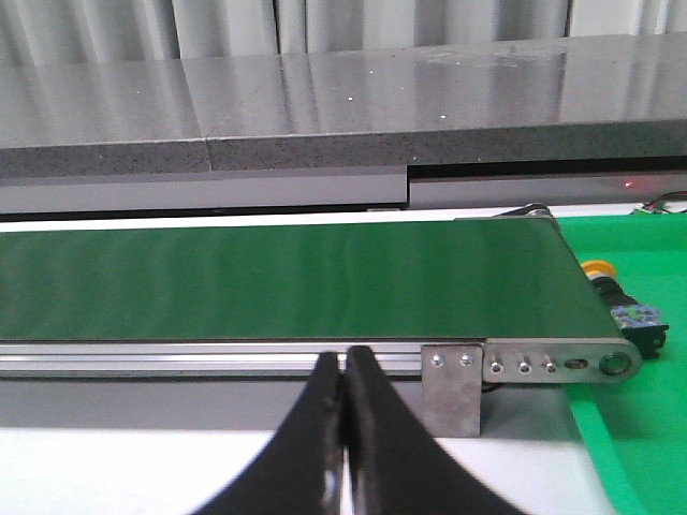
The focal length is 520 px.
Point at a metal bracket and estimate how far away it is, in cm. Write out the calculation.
Location: (451, 387)
Opposite edges: (422, 391), (481, 391)
Span in the image = 481 - 422 = 59 px
Actual span ≈ 3.3 cm
Depth = focal length · actual span / span in the image = 520 · 3.3 / 59 = 29.1 cm
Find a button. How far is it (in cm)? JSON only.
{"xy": [600, 267], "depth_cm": 39.4}
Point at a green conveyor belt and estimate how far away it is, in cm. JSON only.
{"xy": [280, 283], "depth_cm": 35.3}
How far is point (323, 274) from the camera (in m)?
0.36
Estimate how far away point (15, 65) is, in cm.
112.4
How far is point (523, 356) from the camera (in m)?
0.28
